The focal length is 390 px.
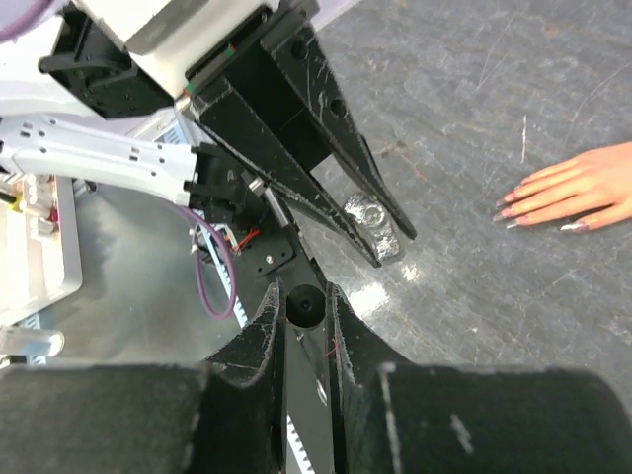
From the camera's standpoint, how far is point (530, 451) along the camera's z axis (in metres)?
0.030

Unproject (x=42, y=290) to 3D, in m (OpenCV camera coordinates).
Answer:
(-0.469, 0.091, 0.661)

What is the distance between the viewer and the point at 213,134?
0.569ft

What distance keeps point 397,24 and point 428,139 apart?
8.77 inches

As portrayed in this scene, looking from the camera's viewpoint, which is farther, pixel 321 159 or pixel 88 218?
pixel 88 218

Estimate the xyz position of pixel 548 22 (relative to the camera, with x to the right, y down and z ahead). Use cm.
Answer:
(32.4, -29.8, 52.7)

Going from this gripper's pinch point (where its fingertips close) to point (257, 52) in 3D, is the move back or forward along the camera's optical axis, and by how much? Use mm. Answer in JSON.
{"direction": "forward", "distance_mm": 22}

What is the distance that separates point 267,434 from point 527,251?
46.2 cm

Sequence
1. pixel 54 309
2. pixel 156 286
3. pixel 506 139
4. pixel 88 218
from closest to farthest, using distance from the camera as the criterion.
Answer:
1. pixel 506 139
2. pixel 156 286
3. pixel 54 309
4. pixel 88 218

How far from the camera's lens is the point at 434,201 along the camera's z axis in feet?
1.647

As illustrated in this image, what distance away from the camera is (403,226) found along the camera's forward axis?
20.7cm

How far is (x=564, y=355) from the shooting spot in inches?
15.88

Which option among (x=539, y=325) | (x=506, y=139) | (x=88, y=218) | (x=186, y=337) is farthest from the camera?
(x=88, y=218)

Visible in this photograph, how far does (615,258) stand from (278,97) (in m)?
0.421

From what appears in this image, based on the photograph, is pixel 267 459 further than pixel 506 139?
No

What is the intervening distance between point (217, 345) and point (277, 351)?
486mm

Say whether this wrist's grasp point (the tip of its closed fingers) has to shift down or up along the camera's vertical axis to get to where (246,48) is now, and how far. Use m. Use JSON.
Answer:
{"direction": "up", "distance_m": 0.103}

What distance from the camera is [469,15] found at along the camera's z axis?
57.3cm

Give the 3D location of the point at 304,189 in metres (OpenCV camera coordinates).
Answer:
(-0.005, -0.024, 0.194)

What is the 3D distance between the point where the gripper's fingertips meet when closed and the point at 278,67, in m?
0.098

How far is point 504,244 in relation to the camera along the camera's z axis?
457 millimetres

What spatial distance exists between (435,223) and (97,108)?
387 mm

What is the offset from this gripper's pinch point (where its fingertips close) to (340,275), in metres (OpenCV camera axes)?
(0.036, 0.028, 0.364)

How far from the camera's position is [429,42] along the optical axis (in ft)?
1.906

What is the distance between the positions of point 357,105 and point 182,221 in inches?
13.21

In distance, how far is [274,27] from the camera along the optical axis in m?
0.165
